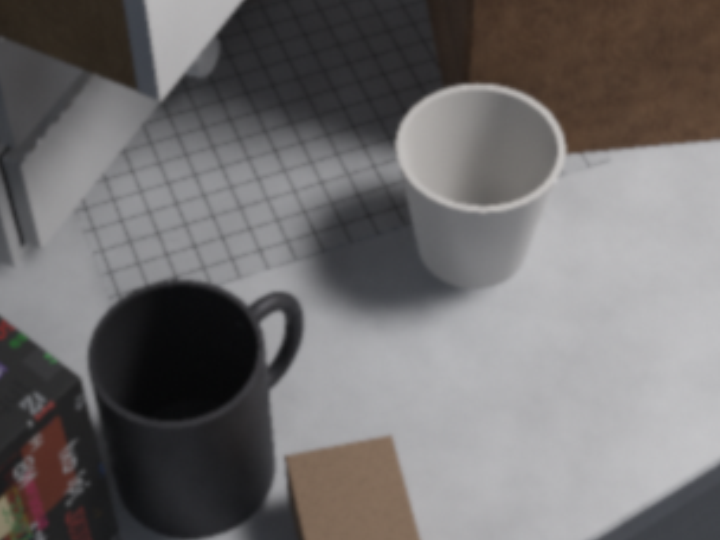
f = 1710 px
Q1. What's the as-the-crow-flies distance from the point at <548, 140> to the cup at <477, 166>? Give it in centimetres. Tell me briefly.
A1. Around 5.9 cm.

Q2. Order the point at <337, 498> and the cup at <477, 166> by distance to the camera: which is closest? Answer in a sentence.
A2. The point at <337, 498> is nearer the lens.

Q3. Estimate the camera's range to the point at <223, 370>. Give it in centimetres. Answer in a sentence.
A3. The depth is 86.9 cm.

